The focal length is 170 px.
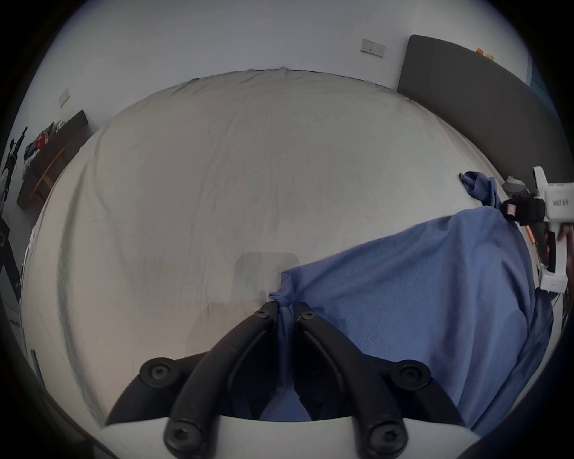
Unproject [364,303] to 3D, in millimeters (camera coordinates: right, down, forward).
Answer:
(57, 55, 111)

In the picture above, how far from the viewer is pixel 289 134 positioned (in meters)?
0.21

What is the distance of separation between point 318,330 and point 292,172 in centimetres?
14.4

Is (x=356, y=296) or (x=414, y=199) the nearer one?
(x=356, y=296)

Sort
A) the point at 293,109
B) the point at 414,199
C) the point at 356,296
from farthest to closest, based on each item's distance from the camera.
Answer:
1. the point at 293,109
2. the point at 414,199
3. the point at 356,296

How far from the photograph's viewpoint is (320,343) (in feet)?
0.21

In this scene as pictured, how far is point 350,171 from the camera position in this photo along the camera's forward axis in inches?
6.86

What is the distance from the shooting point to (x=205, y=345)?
85 mm

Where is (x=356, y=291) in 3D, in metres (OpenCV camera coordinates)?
(0.051, 0.046, 0.114)

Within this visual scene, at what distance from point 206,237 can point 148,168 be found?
165 millimetres

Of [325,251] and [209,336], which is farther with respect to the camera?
[325,251]

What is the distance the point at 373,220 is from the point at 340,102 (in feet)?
1.19

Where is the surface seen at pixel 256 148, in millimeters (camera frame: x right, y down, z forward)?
(-37, -101, 191)

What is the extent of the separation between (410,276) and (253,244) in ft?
0.45

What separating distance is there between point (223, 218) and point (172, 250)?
0.05 metres

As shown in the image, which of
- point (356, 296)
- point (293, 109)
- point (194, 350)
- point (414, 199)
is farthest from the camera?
point (293, 109)

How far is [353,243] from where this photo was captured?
127 millimetres

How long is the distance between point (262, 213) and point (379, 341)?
137mm

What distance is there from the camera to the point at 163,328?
86 millimetres

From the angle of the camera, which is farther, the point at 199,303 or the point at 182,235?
the point at 182,235

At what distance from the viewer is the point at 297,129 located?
0.731 feet

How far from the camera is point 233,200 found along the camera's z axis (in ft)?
0.48

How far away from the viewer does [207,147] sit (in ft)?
0.64
